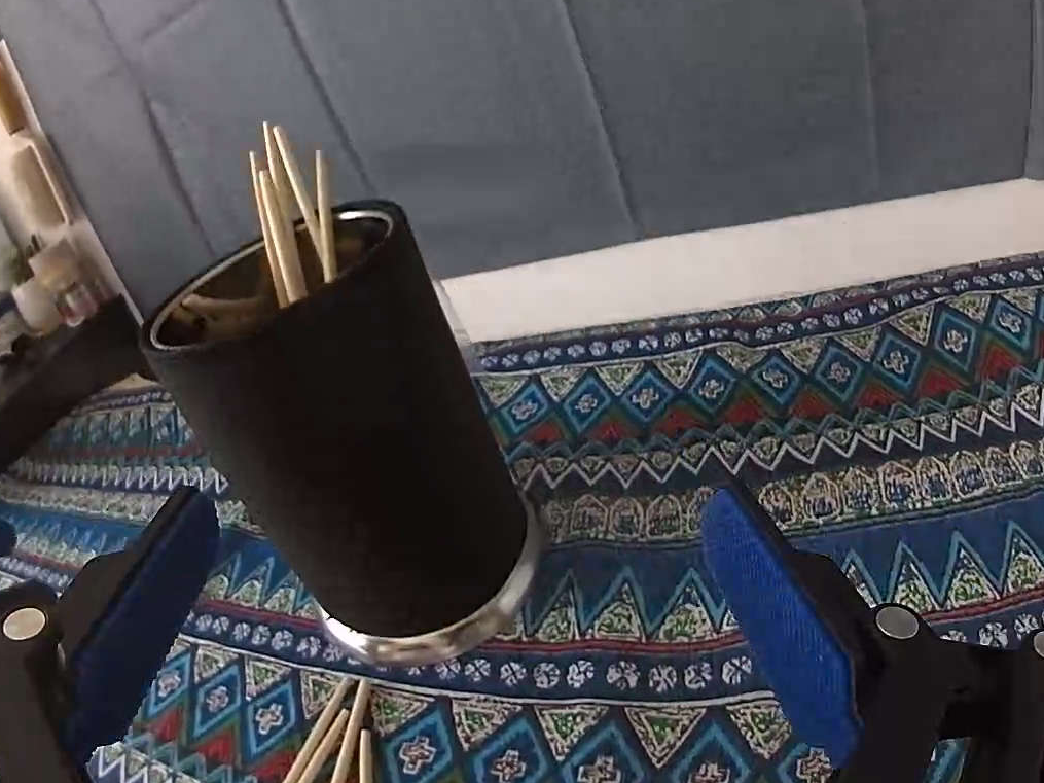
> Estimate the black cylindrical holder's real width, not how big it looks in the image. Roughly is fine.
It's about 10cm across.
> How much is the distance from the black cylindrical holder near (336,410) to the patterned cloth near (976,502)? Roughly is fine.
Roughly 26cm.
